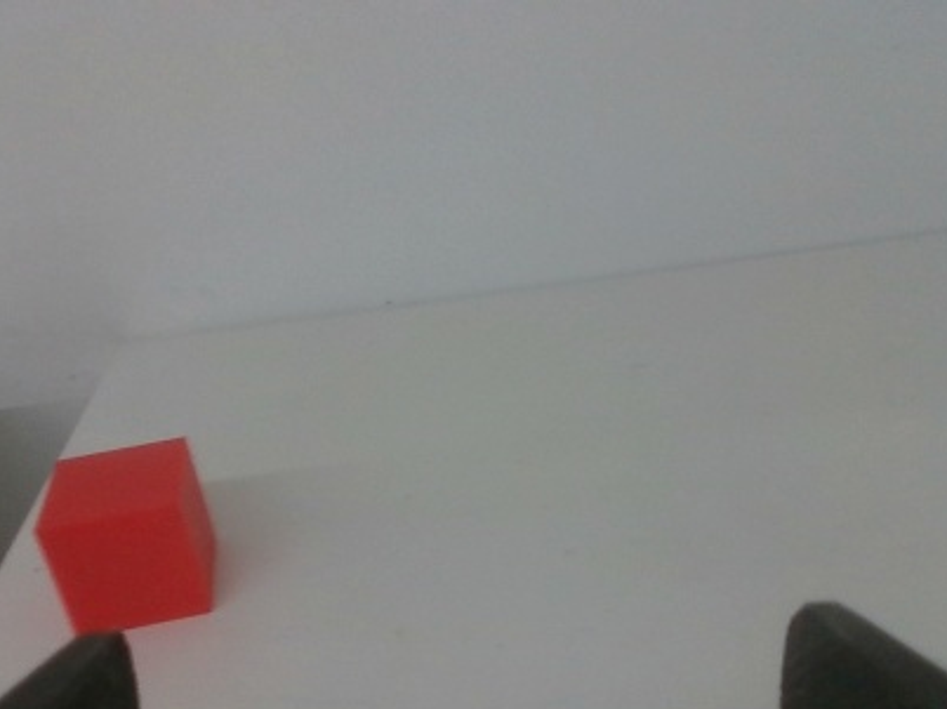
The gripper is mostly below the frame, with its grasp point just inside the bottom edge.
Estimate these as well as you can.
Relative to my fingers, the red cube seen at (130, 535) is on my left.
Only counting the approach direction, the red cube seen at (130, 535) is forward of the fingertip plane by 25.8cm.
